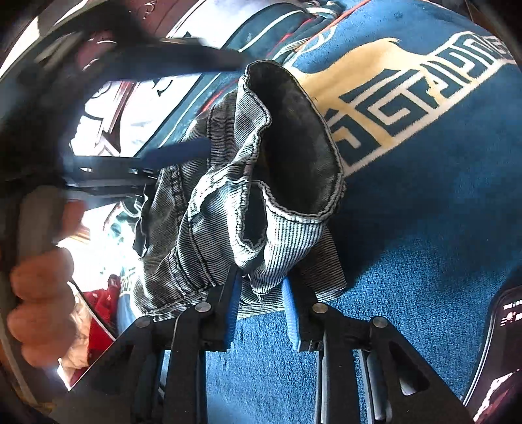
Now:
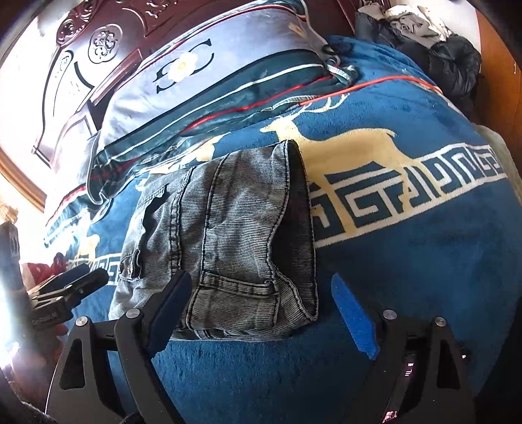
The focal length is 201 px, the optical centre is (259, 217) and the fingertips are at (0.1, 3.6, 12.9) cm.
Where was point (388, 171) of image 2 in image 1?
[404, 72]
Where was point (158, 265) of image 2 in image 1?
[164, 226]
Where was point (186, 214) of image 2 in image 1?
[188, 162]
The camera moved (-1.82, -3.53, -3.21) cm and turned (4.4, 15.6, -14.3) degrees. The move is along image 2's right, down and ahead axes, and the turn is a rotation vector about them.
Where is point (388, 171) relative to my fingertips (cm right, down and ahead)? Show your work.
In image 1: (404, 72)
Lens distortion: too large to triangulate
Depth by eye ≈ 17.4 cm
Right of the camera ≈ 13.4 cm
Down from the camera ≈ -4.8 cm
Offset = (right, down, depth) - fingertips = (13.4, -4.8, 17.4) - (0.1, 3.6, 12.9) = (13.3, -8.4, 4.5) cm
Between the fingers? no
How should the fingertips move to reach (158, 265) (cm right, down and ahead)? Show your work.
In image 1: (164, 226)
Lens distortion: too large to triangulate
Depth by eye ≈ 16.9 cm
Right of the camera ≈ -9.5 cm
Down from the camera ≈ 4.5 cm
Offset = (right, down, depth) - fingertips = (-9.5, 4.5, 16.9) - (0.1, 3.6, 12.9) = (-9.6, 0.9, 4.0) cm
Between the fingers? no
